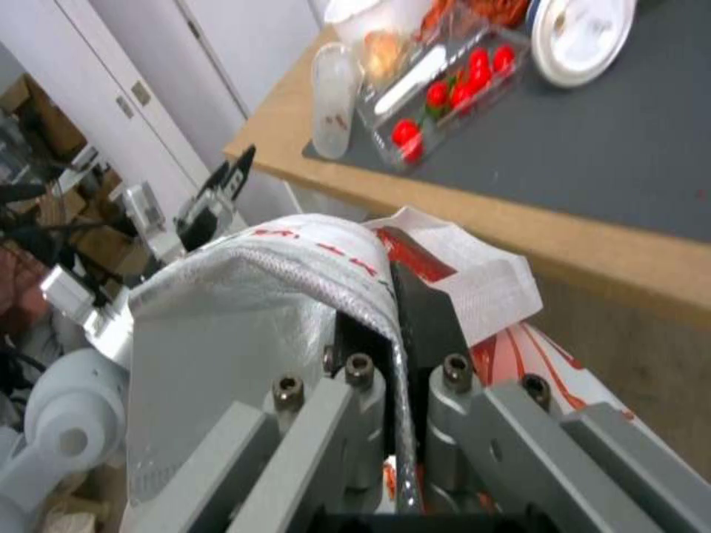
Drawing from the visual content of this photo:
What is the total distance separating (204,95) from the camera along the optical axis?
119.0 cm

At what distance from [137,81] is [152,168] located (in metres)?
0.20

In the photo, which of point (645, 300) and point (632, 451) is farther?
point (645, 300)

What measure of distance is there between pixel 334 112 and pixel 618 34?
1.132ft

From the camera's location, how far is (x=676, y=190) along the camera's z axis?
27.8 cm

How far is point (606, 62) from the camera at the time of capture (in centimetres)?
35.2

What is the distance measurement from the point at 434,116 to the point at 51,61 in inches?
41.17

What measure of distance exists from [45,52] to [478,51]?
1088 mm

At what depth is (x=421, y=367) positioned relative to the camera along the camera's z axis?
0.09m

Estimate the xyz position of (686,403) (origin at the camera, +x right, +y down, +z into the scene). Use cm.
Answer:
(73.5, 22.4, 78.5)

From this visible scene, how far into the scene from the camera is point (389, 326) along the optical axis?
0.331 feet

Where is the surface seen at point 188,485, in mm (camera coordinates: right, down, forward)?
(-30, 30, 65)

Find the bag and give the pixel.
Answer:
[266, 297]

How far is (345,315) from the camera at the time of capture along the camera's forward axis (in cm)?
11.2

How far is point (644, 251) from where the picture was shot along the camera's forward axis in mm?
267

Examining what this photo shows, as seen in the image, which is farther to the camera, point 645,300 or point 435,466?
point 645,300

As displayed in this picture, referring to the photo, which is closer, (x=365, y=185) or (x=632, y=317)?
(x=365, y=185)

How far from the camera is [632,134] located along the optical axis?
32.4 cm
